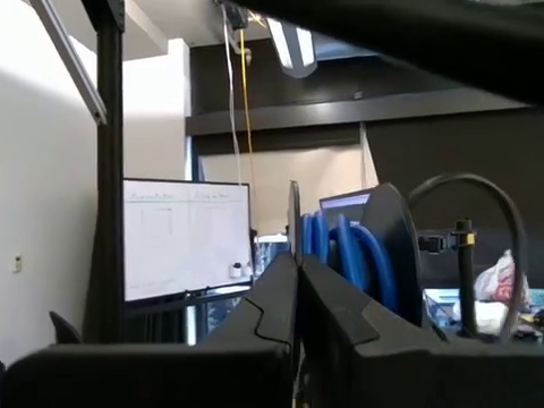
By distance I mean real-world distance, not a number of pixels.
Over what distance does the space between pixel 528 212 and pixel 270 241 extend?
7.341 ft

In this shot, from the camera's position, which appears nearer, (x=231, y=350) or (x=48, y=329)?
(x=231, y=350)

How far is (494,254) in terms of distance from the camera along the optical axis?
10.234 feet

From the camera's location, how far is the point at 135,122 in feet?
11.03

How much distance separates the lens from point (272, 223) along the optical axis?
357.1cm

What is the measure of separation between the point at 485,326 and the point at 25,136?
3.60 metres

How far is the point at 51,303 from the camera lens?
2736 mm

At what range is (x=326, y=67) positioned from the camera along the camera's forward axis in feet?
11.35

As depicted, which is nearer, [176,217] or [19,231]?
[19,231]

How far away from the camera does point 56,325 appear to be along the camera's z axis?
1812 mm

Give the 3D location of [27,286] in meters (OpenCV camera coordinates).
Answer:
(-1.763, 0.593, 2.562)

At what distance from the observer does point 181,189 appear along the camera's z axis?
120.72 inches

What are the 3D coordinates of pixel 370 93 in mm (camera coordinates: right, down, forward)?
(898, -1015, 3385)

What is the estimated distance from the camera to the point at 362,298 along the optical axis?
0.07 metres

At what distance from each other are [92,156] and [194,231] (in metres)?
1.10

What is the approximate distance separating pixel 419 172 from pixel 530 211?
0.95 meters

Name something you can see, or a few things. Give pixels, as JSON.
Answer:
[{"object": "blue windings", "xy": [351, 263]}]

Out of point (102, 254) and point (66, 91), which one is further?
point (66, 91)
